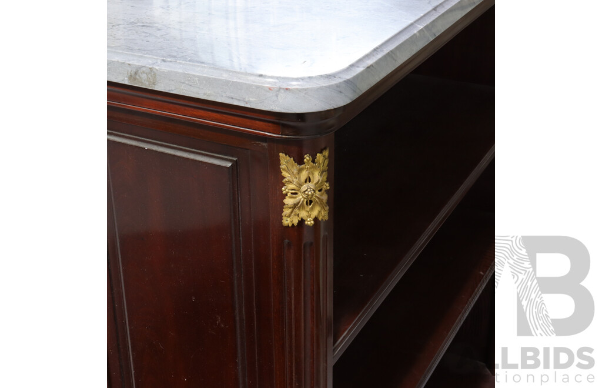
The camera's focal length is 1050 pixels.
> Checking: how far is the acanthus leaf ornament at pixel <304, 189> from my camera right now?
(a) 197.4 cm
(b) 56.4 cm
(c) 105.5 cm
c
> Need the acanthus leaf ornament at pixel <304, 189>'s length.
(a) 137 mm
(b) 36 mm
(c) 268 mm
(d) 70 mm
d
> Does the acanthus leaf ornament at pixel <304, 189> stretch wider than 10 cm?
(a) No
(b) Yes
a
